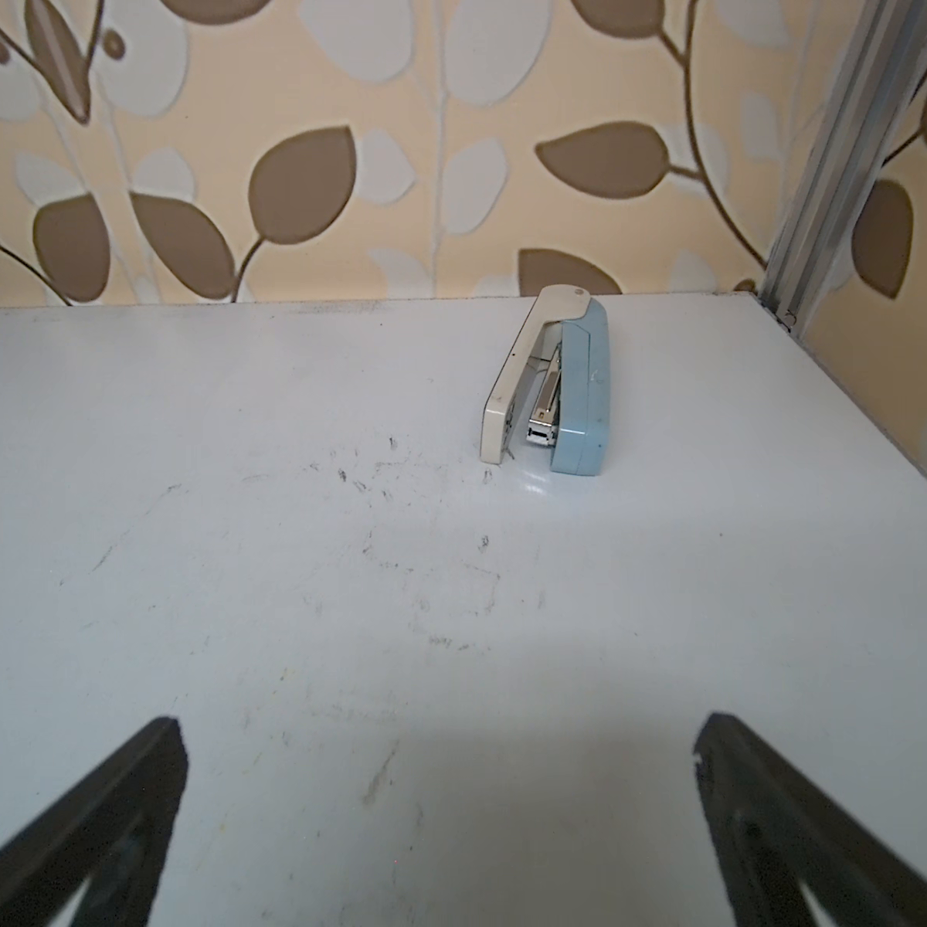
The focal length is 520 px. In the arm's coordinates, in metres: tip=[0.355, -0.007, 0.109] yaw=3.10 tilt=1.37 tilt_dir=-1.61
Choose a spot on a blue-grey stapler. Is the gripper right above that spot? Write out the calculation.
Blue-grey stapler: at (559, 345)
Where the gripper would land: (438, 907)
Error right in the picture ~ 0.078 m
Error up in the picture ~ 0.254 m
Picture right, in the arm's axes = (cos(yaw), sin(yaw)) = (cos(3.10), sin(3.10)) = (-0.999, 0.042)
Picture up, in the arm's axes = (-sin(yaw), cos(yaw)) = (-0.042, -0.999)
Move = error right * picture right + error up * picture up = 0.078 * (-0.999, 0.042) + 0.254 * (-0.042, -0.999) = (-0.089, -0.250) m
Goal = tip + move = (0.355, -0.007) + (-0.089, -0.250) = (0.266, -0.257) m
Length of the move = sqrt((-0.089)**2 + (-0.250)**2) = 0.265 m
Lined up (within 0.02 m)? 0.265 >= 0.02, so no
